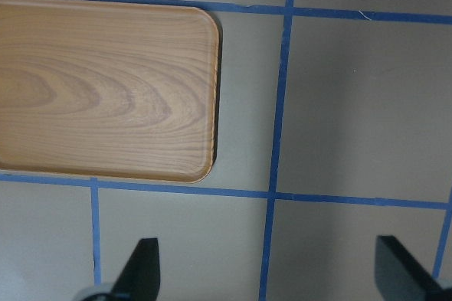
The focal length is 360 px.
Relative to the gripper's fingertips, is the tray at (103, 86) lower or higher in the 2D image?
Higher.
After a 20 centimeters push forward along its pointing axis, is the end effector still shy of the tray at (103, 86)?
Yes.
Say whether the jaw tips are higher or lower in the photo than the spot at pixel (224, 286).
Higher.
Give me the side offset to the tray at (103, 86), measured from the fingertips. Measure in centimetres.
Left by 18.6 centimeters.
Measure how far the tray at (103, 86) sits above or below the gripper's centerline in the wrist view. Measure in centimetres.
Up by 6.4 centimeters.
